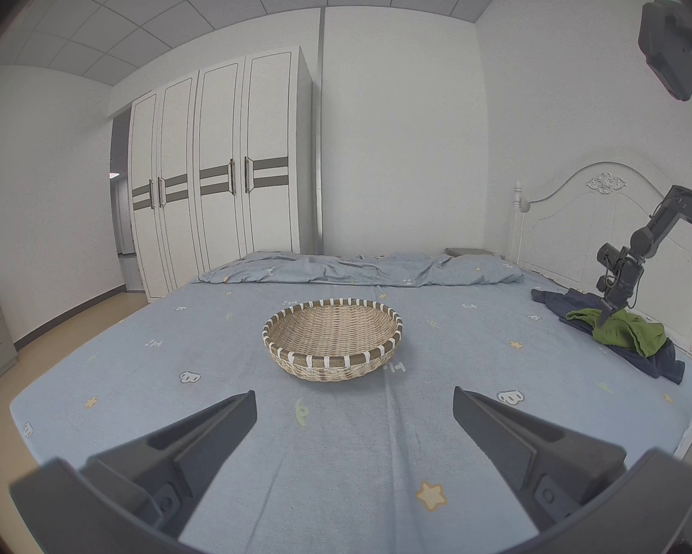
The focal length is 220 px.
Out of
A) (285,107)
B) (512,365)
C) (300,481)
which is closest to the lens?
(300,481)

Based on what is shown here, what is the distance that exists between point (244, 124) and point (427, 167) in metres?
1.485

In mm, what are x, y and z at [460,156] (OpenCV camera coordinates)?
(1019, -1107, 1670)

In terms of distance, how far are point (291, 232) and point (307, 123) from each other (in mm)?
906

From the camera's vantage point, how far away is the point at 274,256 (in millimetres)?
1157

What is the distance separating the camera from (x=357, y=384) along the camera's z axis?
356 mm

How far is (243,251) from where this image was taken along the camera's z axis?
145.7 centimetres

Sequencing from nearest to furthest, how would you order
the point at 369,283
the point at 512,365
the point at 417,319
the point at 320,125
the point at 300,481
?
the point at 300,481
the point at 512,365
the point at 417,319
the point at 369,283
the point at 320,125

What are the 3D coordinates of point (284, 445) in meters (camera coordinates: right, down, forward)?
(-0.086, 0.225, 0.239)

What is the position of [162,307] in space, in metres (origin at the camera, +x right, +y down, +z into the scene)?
(-0.701, 0.109, 0.677)

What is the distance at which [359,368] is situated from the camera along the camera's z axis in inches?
12.25

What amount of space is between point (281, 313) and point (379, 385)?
0.270 m

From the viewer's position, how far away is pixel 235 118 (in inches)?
46.88

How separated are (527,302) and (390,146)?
163.2 centimetres

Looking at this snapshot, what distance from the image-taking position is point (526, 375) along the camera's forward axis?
326 mm

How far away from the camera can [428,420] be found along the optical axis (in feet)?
0.892

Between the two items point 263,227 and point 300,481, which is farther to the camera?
point 263,227

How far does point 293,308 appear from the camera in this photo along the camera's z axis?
20.31 inches

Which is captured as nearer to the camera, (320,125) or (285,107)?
(285,107)

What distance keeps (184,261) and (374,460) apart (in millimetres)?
1869

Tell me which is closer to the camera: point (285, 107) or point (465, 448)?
point (465, 448)

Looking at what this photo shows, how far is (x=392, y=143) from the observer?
1.686 meters

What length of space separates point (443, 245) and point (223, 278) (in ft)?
5.822
